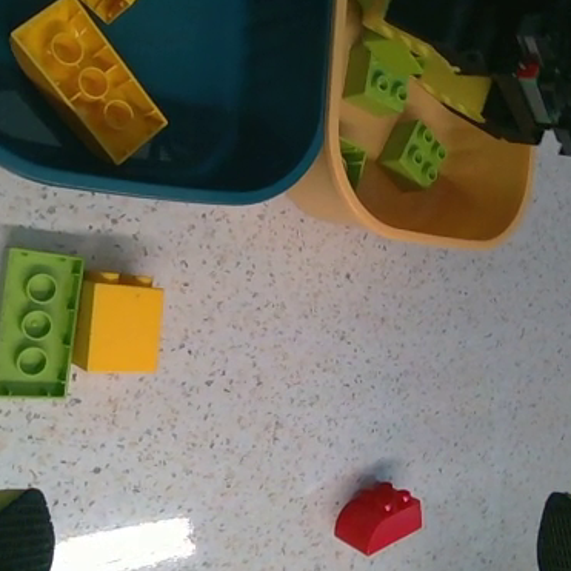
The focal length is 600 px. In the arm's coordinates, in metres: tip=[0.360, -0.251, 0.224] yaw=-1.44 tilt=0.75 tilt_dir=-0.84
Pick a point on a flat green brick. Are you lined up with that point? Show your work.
Flat green brick: pixel (34, 323)
Going straight down, the gripper lands at: (10, 353)
Gap right in the image ≈ 0.010 m
Gap up in the image ≈ 0.012 m
Image right, in the arm's axes = (cos(yaw), sin(yaw)) = (cos(-1.44), sin(-1.44)) = (0.130, -0.991)
Image up, in the arm's axes = (-sin(yaw), cos(yaw)) = (0.991, 0.130)
Move = gap right × image right + gap up × image up = 0.010 × (0.130, -0.991) + 0.012 × (0.991, 0.130) = (0.013, -0.008) m
New position = tip + move = (0.360, -0.251) + (0.013, -0.008) = (0.373, -0.259) m
Distance to move = √(0.013² + (-0.008)²) = 0.015 m
Lined up (within 0.02 m)? 0.015 < 0.02, so yes
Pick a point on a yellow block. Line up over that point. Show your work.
Yellow block: pixel (119, 323)
Going straight down, the gripper lands at: (10, 353)
Gap right in the image ≈ 0.040 m
Gap up in the image ≈ 0.012 m
Image right, in the arm's axes = (cos(yaw), sin(yaw)) = (cos(-1.44), sin(-1.44)) = (0.130, -0.991)
Image up, in the arm's axes = (-sin(yaw), cos(yaw)) = (0.991, 0.130)
Move = gap right × image right + gap up × image up = 0.040 × (0.130, -0.991) + 0.012 × (0.991, 0.130) = (0.017, -0.038) m
New position = tip + move = (0.360, -0.251) + (0.017, -0.038) = (0.377, -0.289) m
Distance to move = √(0.017² + (-0.038)²) = 0.042 m
Lined up before moving (within 0.02 m)? 0.042 ≥ 0.02, so no
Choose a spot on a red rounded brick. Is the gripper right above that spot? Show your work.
Red rounded brick: pixel (379, 516)
Going straight down, the gripper lands at: (10, 353)
Gap right in the image ≈ 0.200 m
Gap up in the image ≈ -0.118 m
Image right, in the arm's axes = (cos(yaw), sin(yaw)) = (cos(-1.44), sin(-1.44)) = (0.130, -0.991)
Image up, in the arm's axes = (-sin(yaw), cos(yaw)) = (0.991, 0.130)
Move = gap right × image right + gap up × image up = 0.200 × (0.130, -0.991) + (-0.118) × (0.991, 0.130) = (-0.091, -0.214) m
New position = tip + move = (0.360, -0.251) + (-0.091, -0.214) = (0.269, -0.465) m
Distance to move = √((-0.091)² + (-0.214)²) = 0.233 m
Lined up (within 0.02 m)? 0.233 ≥ 0.02, so no
